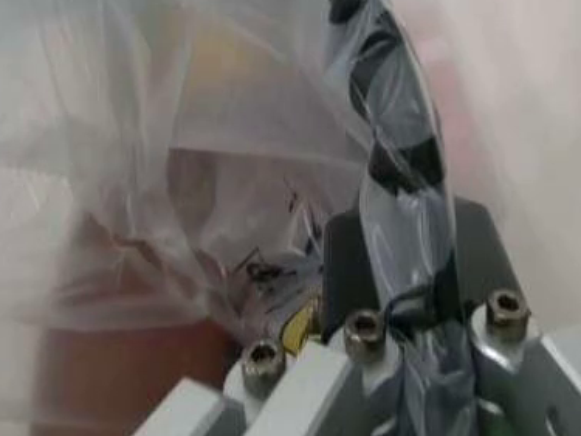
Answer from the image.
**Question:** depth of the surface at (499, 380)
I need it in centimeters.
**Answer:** approx. 8.6 cm

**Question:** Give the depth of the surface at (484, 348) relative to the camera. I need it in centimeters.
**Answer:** approx. 8.7 cm

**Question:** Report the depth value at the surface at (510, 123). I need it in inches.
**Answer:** approx. 13.2 in

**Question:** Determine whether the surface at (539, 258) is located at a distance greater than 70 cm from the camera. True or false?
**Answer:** false

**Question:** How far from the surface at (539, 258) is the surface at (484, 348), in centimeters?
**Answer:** approx. 31.7 cm

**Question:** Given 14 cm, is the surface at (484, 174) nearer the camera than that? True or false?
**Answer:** false

